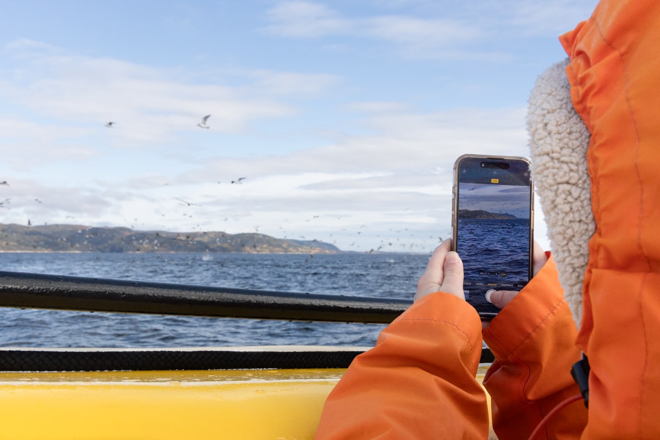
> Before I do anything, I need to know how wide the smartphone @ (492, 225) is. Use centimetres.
7.6 cm
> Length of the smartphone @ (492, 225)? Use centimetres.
15.0 cm
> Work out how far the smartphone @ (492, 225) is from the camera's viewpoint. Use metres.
0.744 m
